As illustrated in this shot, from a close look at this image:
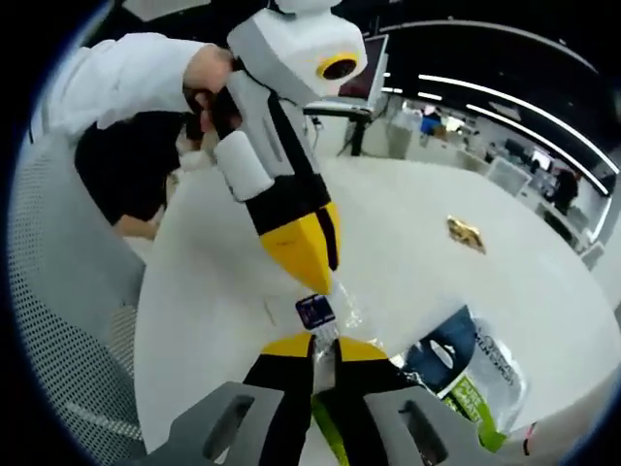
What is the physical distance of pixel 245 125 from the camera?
75mm

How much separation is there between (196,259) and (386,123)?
3537mm

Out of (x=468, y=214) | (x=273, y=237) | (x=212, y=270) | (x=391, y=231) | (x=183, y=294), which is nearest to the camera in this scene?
(x=273, y=237)

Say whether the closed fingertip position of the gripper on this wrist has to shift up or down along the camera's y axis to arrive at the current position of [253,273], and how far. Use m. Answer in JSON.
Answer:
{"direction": "up", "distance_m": 0.030}

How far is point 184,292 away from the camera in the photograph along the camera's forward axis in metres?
0.13

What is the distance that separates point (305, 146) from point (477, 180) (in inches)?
32.89

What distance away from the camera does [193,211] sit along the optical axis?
223 mm

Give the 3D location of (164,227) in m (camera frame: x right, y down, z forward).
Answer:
(-0.190, -0.017, 0.191)

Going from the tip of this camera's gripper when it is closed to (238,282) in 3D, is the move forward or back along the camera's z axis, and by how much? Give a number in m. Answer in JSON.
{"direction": "forward", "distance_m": 0.023}

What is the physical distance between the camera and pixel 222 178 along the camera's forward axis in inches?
12.12

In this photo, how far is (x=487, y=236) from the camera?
266 millimetres

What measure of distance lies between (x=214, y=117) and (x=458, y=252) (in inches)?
10.75

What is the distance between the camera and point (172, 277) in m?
0.14

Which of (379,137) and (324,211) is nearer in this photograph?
(324,211)

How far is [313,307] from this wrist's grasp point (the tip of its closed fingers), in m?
0.02

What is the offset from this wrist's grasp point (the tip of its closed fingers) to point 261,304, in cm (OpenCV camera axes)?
(-5.6, -1.0, 1.1)

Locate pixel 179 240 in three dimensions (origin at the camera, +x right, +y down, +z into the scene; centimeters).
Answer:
(-15.1, -0.2, 17.8)

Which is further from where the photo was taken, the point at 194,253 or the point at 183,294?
the point at 194,253

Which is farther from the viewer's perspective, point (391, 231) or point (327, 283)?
point (391, 231)

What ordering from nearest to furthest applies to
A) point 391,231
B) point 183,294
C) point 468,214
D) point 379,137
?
point 183,294 → point 391,231 → point 468,214 → point 379,137

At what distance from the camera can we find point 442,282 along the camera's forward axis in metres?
0.17

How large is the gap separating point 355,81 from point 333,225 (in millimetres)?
575

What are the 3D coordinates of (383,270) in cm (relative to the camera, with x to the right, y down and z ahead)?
(5.5, 2.6, 18.0)

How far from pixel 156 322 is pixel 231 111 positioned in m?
0.15

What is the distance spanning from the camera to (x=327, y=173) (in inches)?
14.27

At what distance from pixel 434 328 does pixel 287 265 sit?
0.12 m

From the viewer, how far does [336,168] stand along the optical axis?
394mm
